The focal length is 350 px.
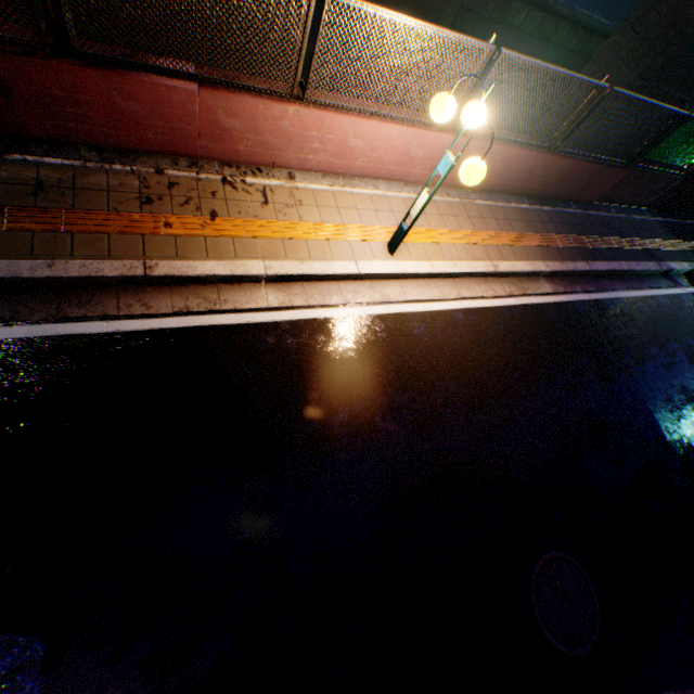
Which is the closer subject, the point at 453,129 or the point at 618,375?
the point at 453,129

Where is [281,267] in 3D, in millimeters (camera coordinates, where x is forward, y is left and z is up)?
(4695, 888, 1078)

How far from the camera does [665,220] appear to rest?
9.94 metres

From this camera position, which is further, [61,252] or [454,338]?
[454,338]

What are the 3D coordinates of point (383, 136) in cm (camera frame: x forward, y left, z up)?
(539, -56, 328)

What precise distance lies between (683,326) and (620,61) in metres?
6.23

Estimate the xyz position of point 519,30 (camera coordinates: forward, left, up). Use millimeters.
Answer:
(17234, -8590, 15699)

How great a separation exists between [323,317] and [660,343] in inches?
298

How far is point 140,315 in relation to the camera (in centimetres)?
399

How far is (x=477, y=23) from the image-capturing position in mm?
16469

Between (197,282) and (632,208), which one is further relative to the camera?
(632,208)

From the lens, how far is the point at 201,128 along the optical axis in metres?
4.58

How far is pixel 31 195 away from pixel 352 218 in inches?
159

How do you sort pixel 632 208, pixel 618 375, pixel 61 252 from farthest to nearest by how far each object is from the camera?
pixel 632 208 > pixel 618 375 > pixel 61 252

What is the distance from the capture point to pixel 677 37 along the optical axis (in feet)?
23.1

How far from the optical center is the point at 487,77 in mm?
4895

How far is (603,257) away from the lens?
7.80 m

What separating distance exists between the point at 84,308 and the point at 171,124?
259 cm

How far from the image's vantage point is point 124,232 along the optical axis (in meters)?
4.13

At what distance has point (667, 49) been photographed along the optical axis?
285 inches

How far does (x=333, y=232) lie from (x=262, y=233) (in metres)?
1.08

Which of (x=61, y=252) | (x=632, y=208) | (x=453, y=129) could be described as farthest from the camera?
(x=632, y=208)

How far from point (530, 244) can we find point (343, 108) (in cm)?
452
